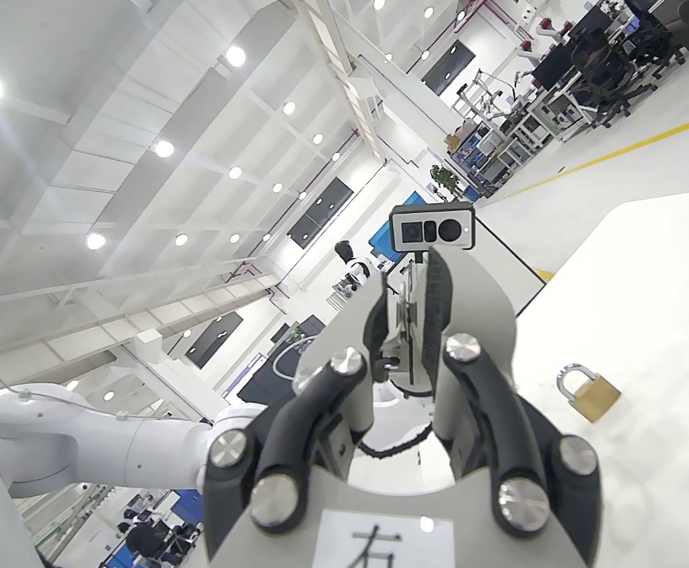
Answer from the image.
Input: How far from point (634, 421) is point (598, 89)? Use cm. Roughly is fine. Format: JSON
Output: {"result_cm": 458}
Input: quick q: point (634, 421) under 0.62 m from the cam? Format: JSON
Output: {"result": true}
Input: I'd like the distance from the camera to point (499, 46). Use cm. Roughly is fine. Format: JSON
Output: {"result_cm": 564}
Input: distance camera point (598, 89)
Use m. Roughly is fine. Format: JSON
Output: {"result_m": 3.28}
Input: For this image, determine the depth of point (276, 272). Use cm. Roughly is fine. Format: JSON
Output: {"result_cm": 691}
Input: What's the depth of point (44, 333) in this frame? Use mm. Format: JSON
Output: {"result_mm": 4605}
